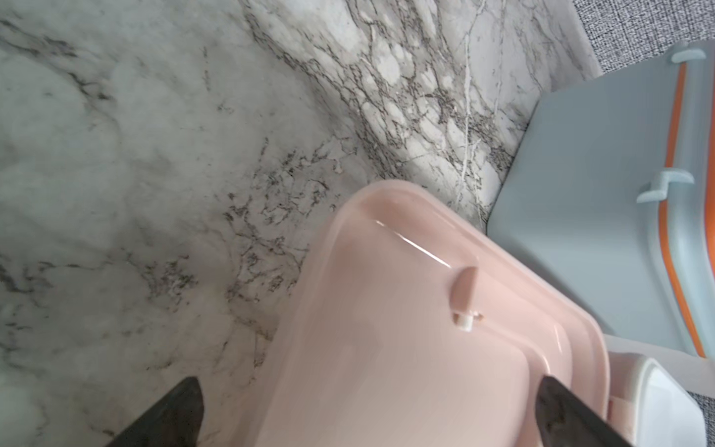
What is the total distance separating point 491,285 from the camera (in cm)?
13.2

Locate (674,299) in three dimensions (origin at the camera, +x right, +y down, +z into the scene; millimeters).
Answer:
(211, 47, 220)

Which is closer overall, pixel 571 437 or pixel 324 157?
pixel 571 437

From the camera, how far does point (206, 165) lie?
0.541 feet

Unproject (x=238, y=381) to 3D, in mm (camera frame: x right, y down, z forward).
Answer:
(-60, 75, 174)

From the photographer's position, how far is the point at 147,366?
0.494ft

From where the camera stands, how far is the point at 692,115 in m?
0.23

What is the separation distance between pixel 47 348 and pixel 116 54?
0.12 m

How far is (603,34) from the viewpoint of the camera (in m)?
0.49

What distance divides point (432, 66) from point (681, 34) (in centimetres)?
47.0

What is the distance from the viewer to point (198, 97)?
162 millimetres

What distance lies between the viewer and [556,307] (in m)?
0.14

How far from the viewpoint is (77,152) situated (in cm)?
13.6

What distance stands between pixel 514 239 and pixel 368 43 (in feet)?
0.62

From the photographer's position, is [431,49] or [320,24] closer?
[320,24]

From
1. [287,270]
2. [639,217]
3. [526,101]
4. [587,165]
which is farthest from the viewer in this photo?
[526,101]

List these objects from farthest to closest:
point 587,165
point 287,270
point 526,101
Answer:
point 526,101 > point 587,165 > point 287,270

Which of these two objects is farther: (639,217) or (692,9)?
(692,9)

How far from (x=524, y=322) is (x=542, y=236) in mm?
144

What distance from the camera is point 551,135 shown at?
319mm

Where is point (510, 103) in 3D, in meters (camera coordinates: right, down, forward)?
(0.159, -0.117, 0.337)

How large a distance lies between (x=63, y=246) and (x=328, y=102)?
14.7 cm

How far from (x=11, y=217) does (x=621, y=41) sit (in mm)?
702
